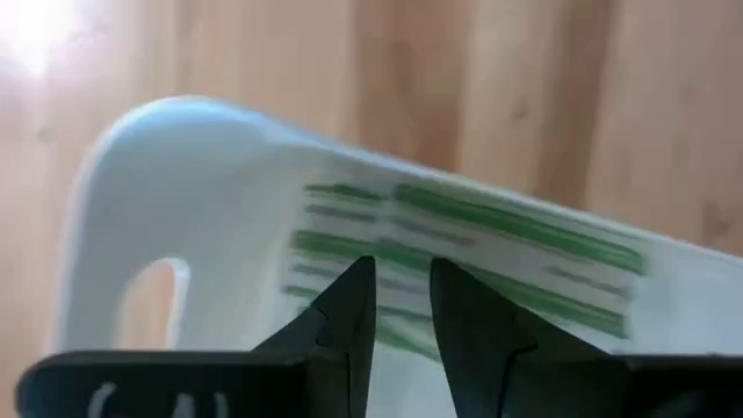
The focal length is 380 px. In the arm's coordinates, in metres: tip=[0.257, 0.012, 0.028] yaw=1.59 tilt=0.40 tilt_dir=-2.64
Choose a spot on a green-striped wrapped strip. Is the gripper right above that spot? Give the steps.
Green-striped wrapped strip: at (464, 237)
Going straight down, the gripper lands at: (414, 270)
Offset right in the image ≈ 0.016 m
Offset up in the image ≈ 0.011 m
Image right, in the arm's axes = (cos(yaw), sin(yaw)) = (cos(1.59), sin(1.59)) = (-0.019, 1.000)
Image up, in the arm's axes = (-sin(yaw), cos(yaw)) = (-1.000, -0.019)
Move = offset right × image right + offset up × image up = 0.016 × (-0.019, 1.000) + 0.011 × (-1.000, -0.019) = (-0.011, 0.016) m
Goal = tip + move = (0.257, 0.012) + (-0.011, 0.016) = (0.246, 0.028) m
Length of the move = √((-0.011)² + 0.016²) = 0.019 m
Lined up (within 0.02 m)? 0.019 < 0.02, so yes
